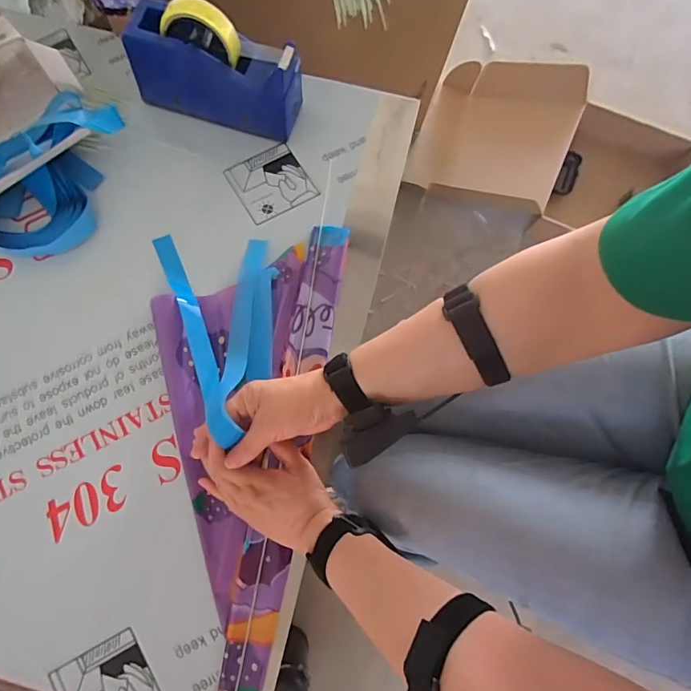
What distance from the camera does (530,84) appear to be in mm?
1128

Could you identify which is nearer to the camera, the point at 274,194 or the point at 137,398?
the point at 137,398

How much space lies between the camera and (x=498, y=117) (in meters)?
1.157

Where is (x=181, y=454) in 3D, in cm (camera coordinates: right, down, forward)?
(-18.4, 12.2, 47.8)

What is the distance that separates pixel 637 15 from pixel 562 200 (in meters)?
0.542

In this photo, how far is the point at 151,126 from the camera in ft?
1.883

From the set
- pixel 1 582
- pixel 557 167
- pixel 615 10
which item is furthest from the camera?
pixel 615 10

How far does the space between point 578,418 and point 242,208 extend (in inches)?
17.35

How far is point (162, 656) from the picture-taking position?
424mm

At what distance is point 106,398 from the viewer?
48.4 centimetres

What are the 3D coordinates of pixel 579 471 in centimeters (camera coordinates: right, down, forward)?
(22.1, 12.4, 46.6)

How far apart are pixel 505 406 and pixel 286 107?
422 mm

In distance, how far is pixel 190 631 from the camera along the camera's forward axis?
1.432 ft

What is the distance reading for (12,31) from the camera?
0.484 metres

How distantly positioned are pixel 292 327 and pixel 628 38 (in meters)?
1.257

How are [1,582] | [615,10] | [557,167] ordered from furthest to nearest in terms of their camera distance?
[615,10], [557,167], [1,582]

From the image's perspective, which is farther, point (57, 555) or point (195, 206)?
point (195, 206)

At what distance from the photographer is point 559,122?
1.124m

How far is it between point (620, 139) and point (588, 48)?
0.308 metres

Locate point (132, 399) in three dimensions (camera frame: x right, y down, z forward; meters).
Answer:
(-0.245, 0.062, 0.487)

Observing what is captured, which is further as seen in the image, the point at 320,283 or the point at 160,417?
the point at 320,283

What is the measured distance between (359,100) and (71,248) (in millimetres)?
418

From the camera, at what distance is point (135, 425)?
48.0cm
